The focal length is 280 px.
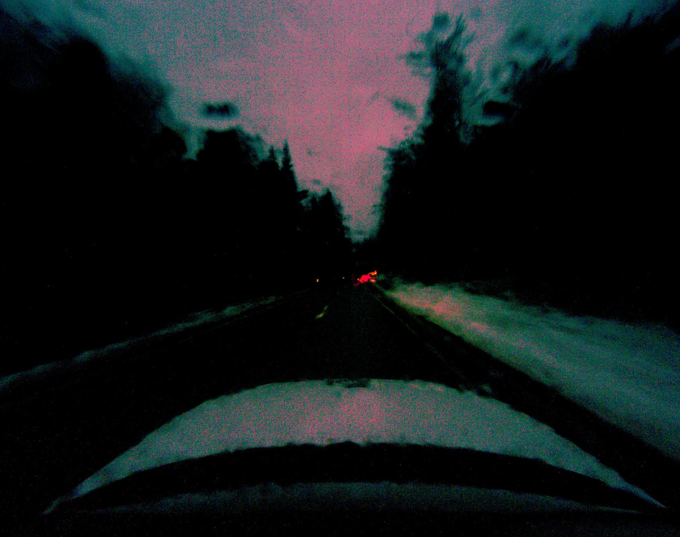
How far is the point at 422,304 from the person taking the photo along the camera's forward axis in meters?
12.7

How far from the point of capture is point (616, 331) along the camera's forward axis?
5.15 meters

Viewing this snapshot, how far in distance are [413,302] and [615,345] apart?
30.7 ft

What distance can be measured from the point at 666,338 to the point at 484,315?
445 centimetres

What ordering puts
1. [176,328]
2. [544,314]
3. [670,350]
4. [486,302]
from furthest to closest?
1. [486,302]
2. [176,328]
3. [544,314]
4. [670,350]

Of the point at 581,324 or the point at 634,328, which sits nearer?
the point at 634,328

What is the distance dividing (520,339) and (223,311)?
11907 millimetres

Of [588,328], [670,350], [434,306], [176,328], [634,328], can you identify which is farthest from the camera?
[434,306]

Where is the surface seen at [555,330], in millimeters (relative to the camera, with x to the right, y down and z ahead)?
(4665, 1345, 5944)

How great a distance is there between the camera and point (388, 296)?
1938 centimetres

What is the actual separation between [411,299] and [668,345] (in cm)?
1127

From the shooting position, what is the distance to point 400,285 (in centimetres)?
2658

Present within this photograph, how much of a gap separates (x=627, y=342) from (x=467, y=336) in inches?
100

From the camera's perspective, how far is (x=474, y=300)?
10996mm

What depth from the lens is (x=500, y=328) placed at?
22.5 ft

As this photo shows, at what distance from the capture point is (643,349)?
429 centimetres

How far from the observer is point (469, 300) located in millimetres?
11090

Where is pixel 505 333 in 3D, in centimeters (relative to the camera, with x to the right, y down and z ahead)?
(376, 147, 627)

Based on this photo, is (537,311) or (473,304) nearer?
(537,311)

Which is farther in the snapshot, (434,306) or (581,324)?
(434,306)

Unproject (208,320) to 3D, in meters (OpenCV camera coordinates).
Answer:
(-4.64, 1.83, 9.82)

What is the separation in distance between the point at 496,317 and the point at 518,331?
1.75 meters

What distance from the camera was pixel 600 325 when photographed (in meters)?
5.59
